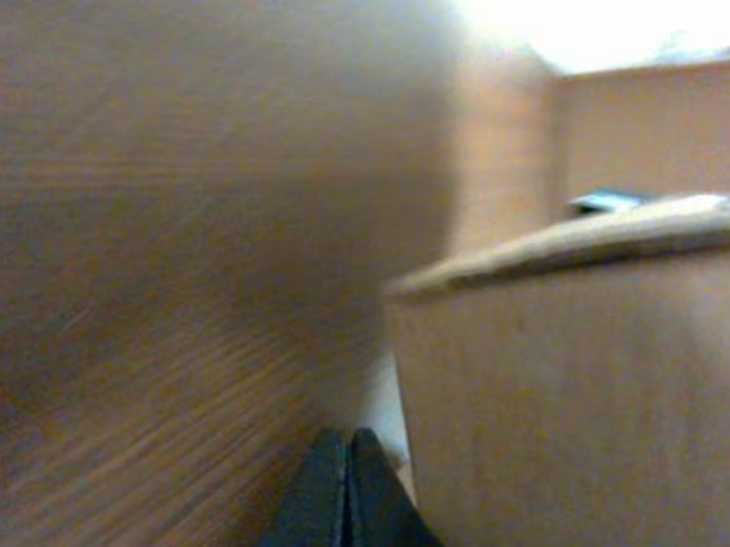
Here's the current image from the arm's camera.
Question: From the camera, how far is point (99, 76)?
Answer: Around 11.4 cm.

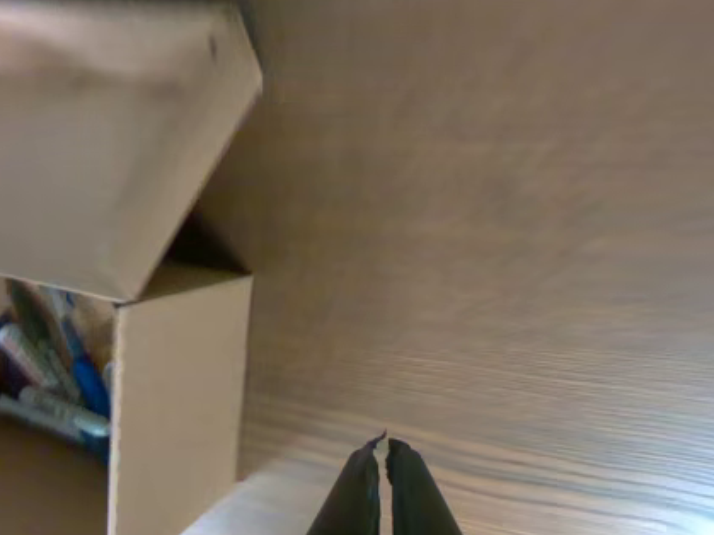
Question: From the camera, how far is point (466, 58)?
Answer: Around 27.5 cm.

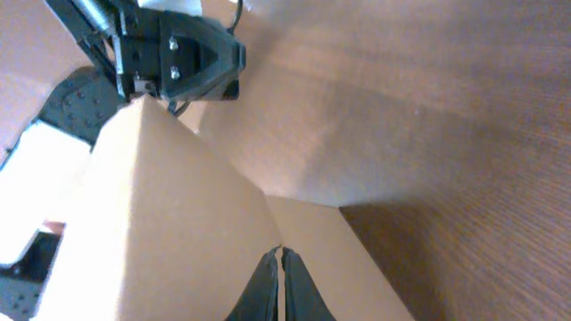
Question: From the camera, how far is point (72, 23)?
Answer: Around 26.2 cm.

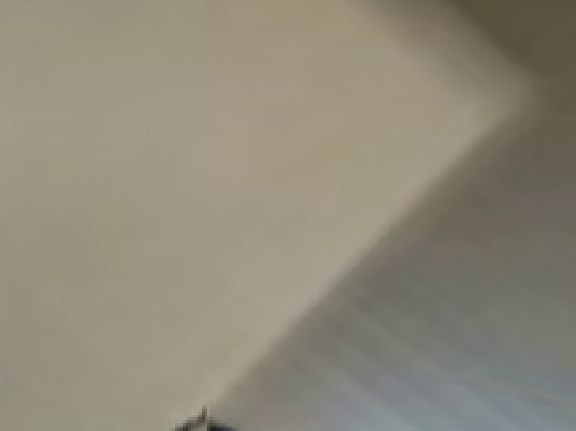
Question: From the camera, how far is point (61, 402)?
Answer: Around 18.4 cm.

